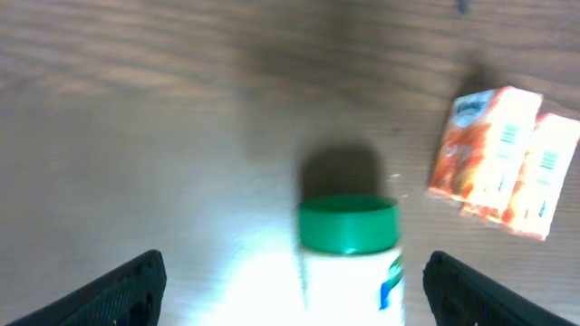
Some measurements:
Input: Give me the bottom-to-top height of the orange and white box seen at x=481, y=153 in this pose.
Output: Its top is 53 mm up.
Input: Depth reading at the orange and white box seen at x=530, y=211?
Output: Depth: 176 mm.
